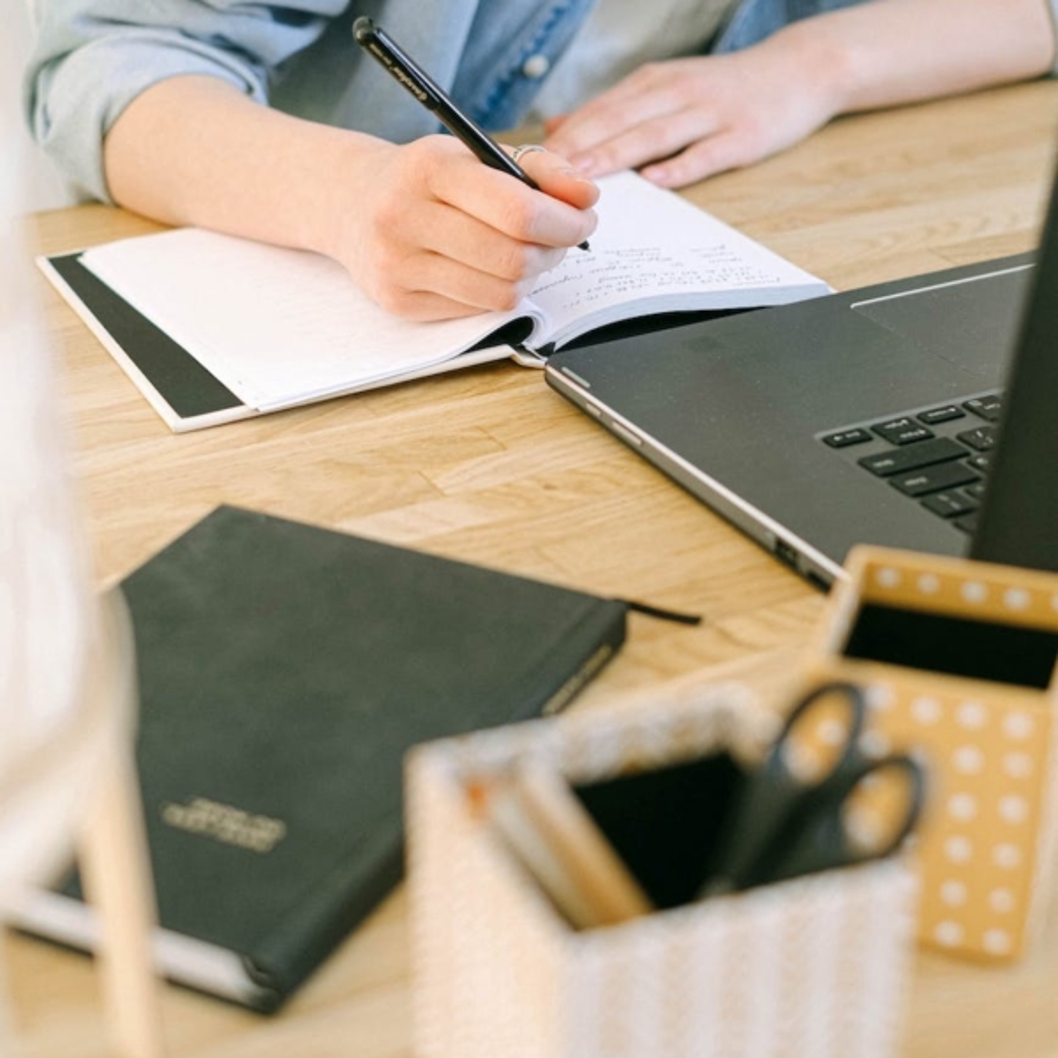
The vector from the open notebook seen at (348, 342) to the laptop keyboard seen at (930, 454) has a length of 9 inches.
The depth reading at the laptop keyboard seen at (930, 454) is 33 inches.
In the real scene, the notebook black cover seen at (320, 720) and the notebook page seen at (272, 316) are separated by 12 inches, point to point.
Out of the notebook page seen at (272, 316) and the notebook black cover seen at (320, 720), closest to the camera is the notebook black cover.
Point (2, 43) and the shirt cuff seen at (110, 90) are 24 inches apart.
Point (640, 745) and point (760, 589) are 8 inches apart.
